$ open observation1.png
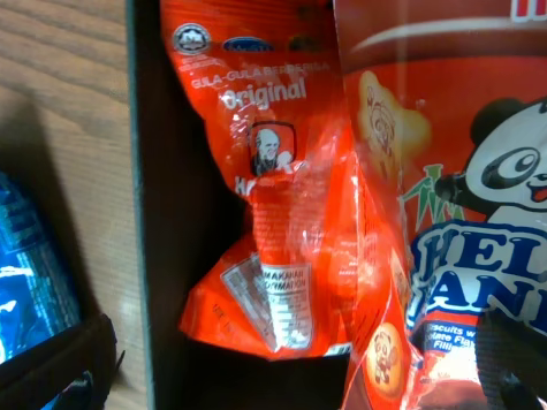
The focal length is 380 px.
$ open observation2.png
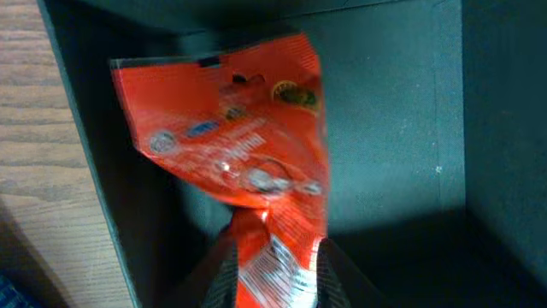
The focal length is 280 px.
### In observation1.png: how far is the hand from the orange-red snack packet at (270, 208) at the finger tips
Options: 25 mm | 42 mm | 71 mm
42 mm

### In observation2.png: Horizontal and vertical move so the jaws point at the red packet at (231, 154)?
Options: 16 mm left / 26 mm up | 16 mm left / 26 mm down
16 mm left / 26 mm up

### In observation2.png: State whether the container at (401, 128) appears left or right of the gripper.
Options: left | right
right

